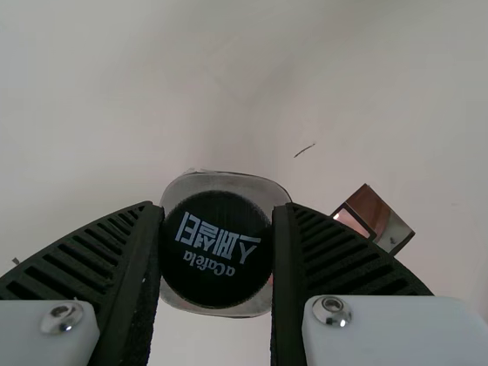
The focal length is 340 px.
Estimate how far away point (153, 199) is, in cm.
28.7
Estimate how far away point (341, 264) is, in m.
0.090
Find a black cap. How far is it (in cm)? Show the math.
Location: (216, 254)
Opposite edges: (216, 192), (216, 308)
Apparent size = 308 − 192 = 116 px
Actual size ≈ 3.8 cm
Depth = focal length × actual size ÷ apparent size = 340 × 3.8 ÷ 116 = 11.1 cm
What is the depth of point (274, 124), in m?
0.302
